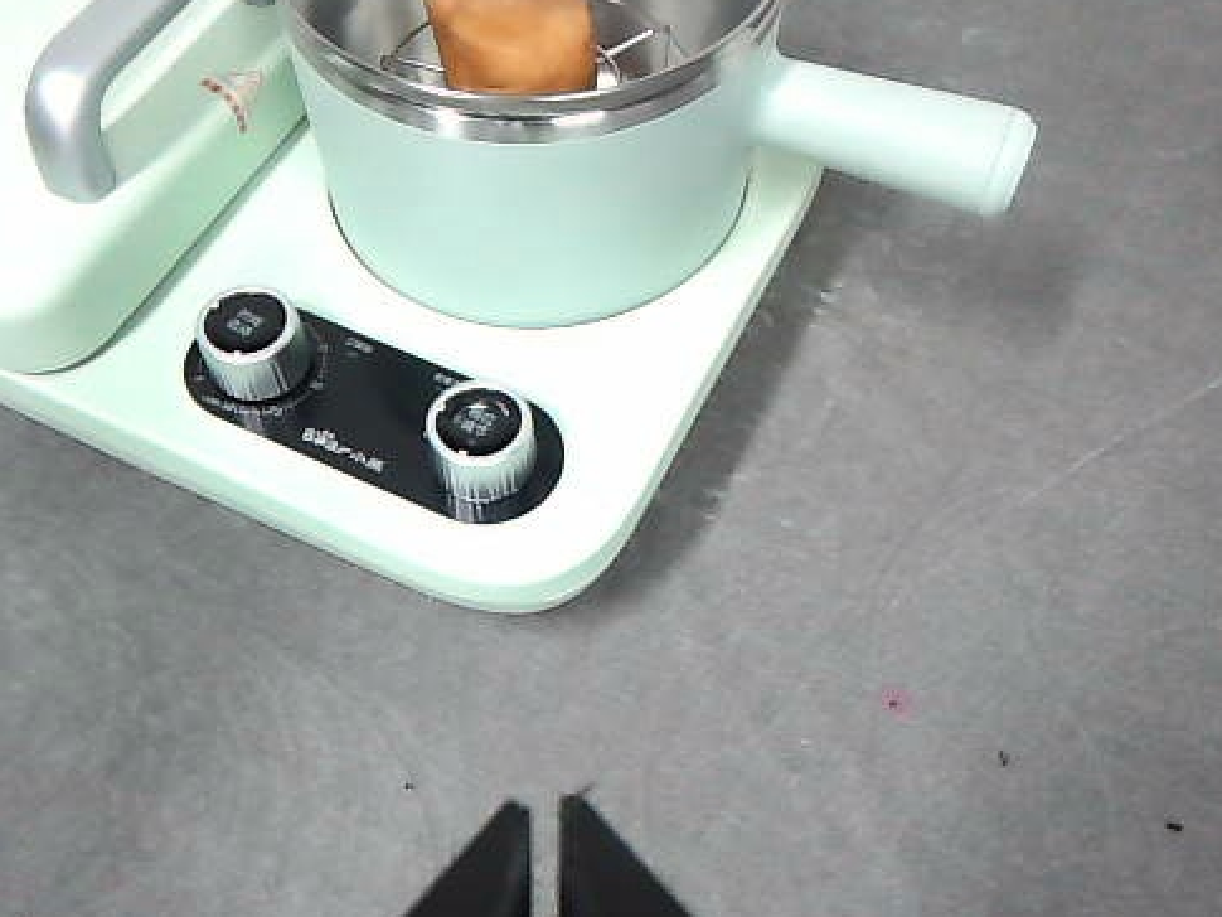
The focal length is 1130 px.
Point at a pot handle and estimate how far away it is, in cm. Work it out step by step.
Pixel: (948, 147)
Opposite edges: (767, 92), (1023, 169)
Span in the image = sqrt((1023 - 767)**2 + (169 - 92)**2) = 267 px
Actual span ~ 7.8 cm
Distance = focal length * actual span / span in the image = 1130 * 7.8 / 267 = 33.0 cm
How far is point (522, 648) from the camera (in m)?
0.389
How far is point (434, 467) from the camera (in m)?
0.352
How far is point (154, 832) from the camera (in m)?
0.362
